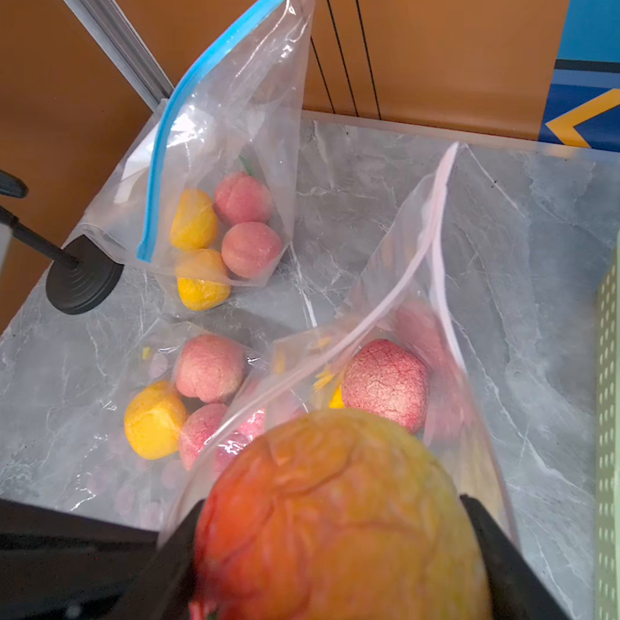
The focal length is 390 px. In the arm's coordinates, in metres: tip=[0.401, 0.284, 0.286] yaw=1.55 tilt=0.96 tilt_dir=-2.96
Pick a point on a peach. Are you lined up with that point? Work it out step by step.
Peach: at (336, 519)
Going straight down, the gripper lands at: (342, 521)
Error right in the picture ≈ 0.008 m
Error up in the picture ≈ 0.001 m
Picture right, in the arm's axes = (cos(yaw), sin(yaw)) = (cos(1.55), sin(1.55)) = (0.021, 1.000)
Picture up, in the arm's axes = (-sin(yaw), cos(yaw)) = (-1.000, 0.021)
Move = error right × picture right + error up × picture up = 0.008 × (0.021, 1.000) + 0.001 × (-1.000, 0.021) = (-0.001, 0.008) m
Target = tip + move = (0.401, 0.284) + (-0.001, 0.008) = (0.400, 0.292) m
Distance to move = √((-0.001)² + 0.008²) = 0.008 m
Lined up (within 0.02 m)? 0.008 < 0.02, so yes
